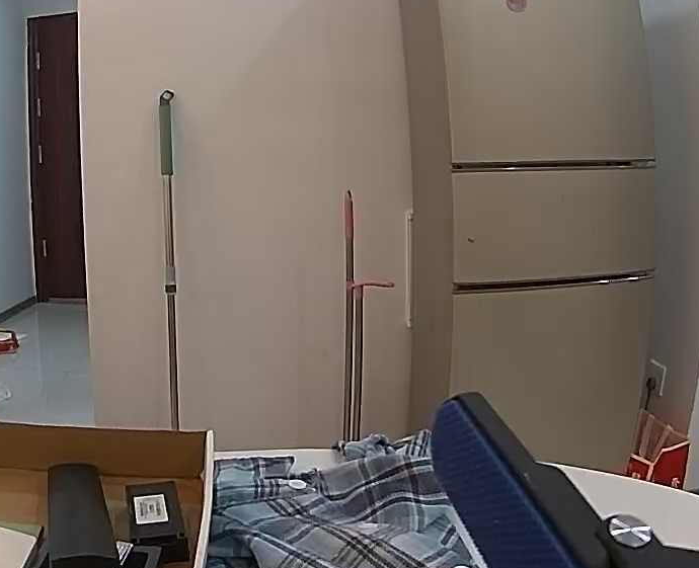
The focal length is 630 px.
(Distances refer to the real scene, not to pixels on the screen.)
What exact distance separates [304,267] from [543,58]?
869mm

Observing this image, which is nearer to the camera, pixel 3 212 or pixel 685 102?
pixel 685 102

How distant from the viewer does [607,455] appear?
146.1cm

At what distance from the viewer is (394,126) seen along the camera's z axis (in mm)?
1728

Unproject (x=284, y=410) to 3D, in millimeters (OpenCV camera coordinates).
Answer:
(-182, 373, 1815)

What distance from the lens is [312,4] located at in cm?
165.4

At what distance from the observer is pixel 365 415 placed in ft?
5.988

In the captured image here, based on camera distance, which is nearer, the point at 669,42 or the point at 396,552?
the point at 396,552

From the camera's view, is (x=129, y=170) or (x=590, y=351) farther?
(x=129, y=170)

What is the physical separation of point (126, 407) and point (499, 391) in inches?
42.76

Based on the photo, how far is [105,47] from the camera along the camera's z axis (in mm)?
1606

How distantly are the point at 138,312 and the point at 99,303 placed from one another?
11.9 cm

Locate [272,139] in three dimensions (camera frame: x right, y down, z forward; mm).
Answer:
(-210, -403, 1700)

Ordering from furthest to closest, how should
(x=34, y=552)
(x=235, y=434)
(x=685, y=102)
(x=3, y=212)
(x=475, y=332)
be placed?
1. (x=3, y=212)
2. (x=235, y=434)
3. (x=685, y=102)
4. (x=475, y=332)
5. (x=34, y=552)

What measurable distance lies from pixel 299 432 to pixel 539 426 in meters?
0.740

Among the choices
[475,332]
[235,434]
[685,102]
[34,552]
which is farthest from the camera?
[235,434]

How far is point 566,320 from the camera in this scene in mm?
1368

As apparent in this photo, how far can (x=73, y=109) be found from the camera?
13.262ft

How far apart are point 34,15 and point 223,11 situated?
10.468ft

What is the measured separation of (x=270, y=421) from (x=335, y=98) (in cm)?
95.0

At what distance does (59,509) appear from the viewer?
32.6 centimetres

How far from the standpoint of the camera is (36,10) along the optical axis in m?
3.842

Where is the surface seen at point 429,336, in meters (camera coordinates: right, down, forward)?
(0.206, 0.134, 1.582)
